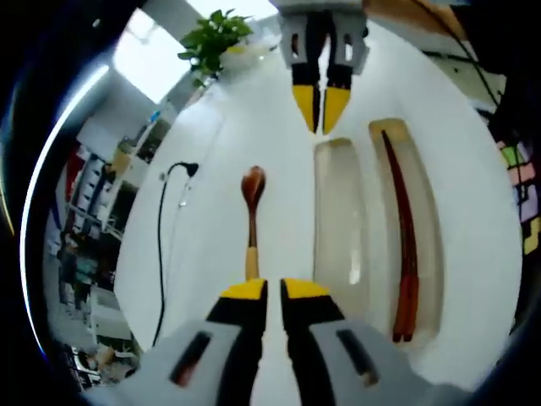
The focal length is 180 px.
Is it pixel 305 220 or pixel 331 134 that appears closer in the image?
pixel 305 220

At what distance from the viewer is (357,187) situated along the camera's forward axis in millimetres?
180

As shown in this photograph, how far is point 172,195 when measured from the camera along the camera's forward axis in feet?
1.33

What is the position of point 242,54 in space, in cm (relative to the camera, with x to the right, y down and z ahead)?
(-14.6, -63.5, 56.6)

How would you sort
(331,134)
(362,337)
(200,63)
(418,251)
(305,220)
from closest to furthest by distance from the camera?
(362,337) < (418,251) < (305,220) < (331,134) < (200,63)

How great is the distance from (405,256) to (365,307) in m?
0.06

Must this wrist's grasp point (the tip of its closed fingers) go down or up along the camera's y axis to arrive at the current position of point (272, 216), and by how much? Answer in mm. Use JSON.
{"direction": "up", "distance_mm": 31}

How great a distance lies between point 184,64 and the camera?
6.317 feet

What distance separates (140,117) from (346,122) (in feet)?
15.28

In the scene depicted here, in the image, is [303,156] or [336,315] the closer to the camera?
[336,315]

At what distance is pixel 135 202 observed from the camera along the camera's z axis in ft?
2.08

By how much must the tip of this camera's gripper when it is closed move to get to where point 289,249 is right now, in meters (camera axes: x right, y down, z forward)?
(0.018, 0.003, 0.068)

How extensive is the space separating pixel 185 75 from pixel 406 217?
2527mm

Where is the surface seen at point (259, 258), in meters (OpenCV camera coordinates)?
(-0.020, 0.069, 0.205)

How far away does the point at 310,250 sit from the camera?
17.9 cm

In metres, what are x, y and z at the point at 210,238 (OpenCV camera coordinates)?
(-0.104, 0.061, 0.264)

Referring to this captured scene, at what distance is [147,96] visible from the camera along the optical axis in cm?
243.2

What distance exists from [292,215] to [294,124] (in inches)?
6.32

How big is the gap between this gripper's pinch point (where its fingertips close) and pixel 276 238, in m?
0.08

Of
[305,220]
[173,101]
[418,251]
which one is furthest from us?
[173,101]

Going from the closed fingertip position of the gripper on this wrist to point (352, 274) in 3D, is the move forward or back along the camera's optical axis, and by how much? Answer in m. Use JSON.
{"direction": "forward", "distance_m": 0.022}

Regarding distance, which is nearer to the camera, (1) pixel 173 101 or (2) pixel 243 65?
(2) pixel 243 65

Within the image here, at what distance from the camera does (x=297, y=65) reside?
0.12 m

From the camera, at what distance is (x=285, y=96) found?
335 mm

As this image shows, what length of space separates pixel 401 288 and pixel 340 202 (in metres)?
0.11

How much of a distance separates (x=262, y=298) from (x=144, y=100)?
4.28 metres

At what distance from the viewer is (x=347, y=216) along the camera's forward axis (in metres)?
0.17
